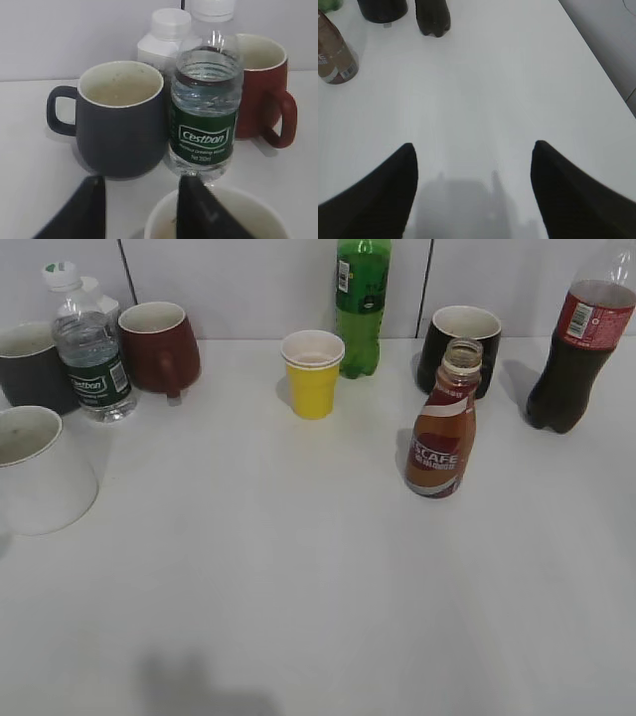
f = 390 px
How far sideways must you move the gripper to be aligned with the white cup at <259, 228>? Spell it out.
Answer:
seven centimetres right
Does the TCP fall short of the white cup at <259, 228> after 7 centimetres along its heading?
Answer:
yep
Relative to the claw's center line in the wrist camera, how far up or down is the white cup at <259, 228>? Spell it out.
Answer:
eight centimetres down
